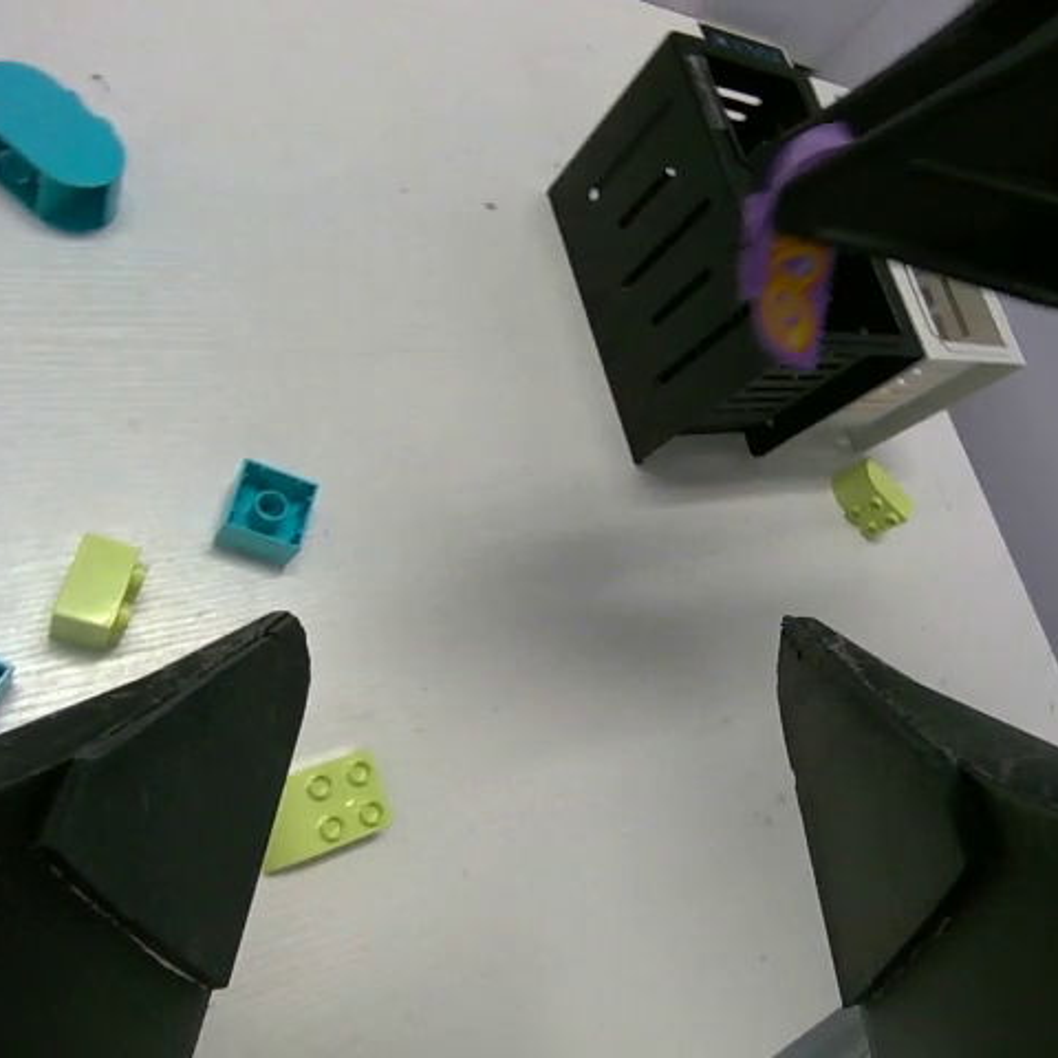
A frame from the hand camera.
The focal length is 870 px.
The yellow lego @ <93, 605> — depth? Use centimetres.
29.8 centimeters

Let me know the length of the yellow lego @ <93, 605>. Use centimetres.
4.0 centimeters

